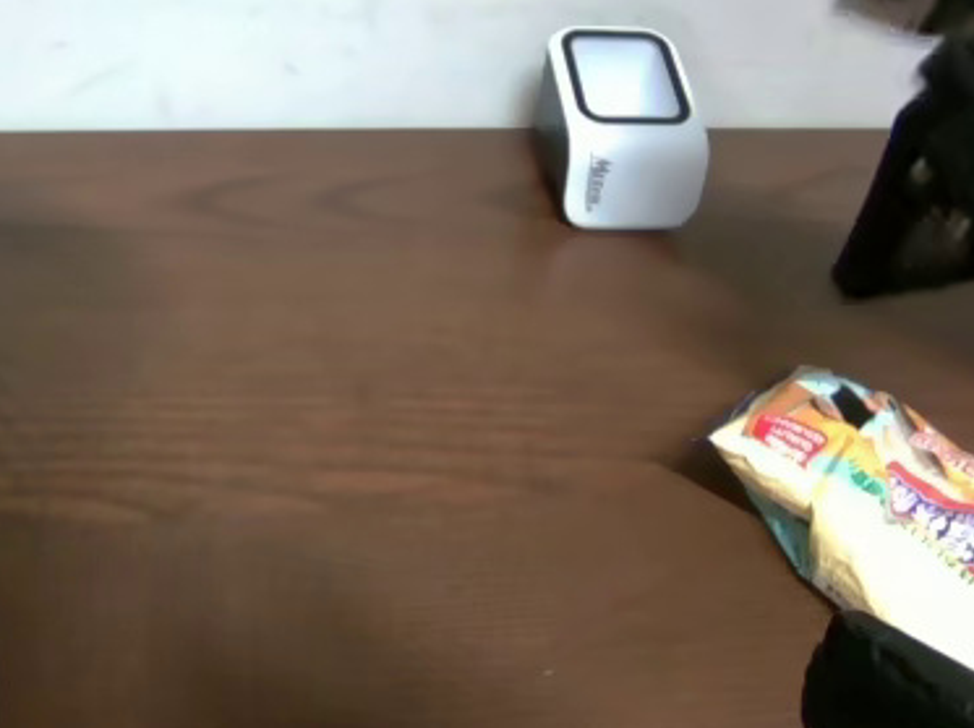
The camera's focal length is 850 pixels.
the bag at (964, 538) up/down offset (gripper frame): 12.9 cm down.
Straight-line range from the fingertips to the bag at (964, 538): 31.3 cm.
